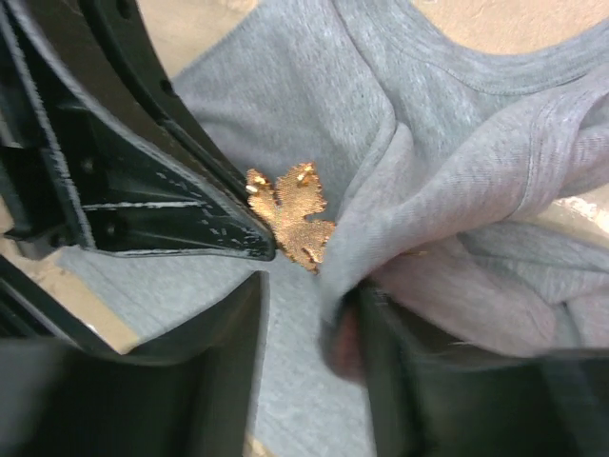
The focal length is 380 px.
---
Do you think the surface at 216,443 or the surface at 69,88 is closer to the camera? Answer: The surface at 216,443 is closest.
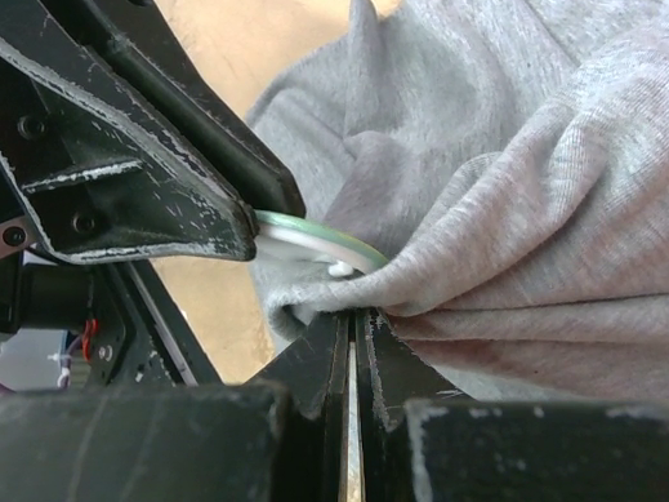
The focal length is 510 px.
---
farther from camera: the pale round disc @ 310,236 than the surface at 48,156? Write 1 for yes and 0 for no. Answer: 0
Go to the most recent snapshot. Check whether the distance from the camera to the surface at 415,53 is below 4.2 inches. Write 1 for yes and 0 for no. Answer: 0
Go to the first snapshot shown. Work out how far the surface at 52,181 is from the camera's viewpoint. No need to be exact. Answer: Its depth is about 6 inches.
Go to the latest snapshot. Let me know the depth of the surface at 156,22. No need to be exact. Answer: That's 5 inches.
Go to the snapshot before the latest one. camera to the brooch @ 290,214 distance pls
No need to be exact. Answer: The depth is 6 inches.
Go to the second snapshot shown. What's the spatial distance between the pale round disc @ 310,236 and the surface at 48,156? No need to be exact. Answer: 3 inches or so.
